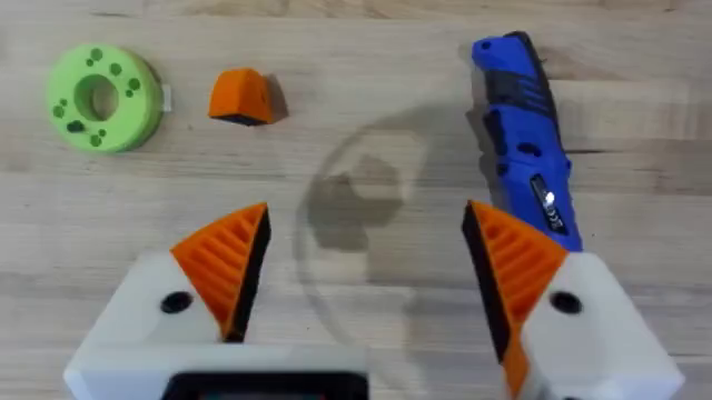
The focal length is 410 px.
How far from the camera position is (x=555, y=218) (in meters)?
0.30

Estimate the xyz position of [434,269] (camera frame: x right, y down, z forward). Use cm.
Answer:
(6.3, 6.5, 35.3)

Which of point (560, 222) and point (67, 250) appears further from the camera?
point (67, 250)

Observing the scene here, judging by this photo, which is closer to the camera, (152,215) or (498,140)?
(498,140)

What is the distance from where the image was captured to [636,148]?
33.6 centimetres

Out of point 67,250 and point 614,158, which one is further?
point 67,250

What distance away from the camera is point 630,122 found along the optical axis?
334mm

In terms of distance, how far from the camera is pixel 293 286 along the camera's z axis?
0.36 m

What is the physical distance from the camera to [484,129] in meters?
0.34

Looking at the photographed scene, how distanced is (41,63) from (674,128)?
536 mm

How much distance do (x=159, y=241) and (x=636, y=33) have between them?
1.437ft

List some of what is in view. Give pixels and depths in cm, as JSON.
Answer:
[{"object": "green disc", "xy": [99, 97], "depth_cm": 35.0}]

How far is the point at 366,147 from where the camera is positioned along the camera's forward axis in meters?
0.34

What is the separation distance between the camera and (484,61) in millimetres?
308

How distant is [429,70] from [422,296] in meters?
0.19

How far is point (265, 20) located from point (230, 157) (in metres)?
0.12

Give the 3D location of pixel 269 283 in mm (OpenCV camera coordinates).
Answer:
(-81, 80, 361)

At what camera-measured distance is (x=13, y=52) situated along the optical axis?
13.83 inches
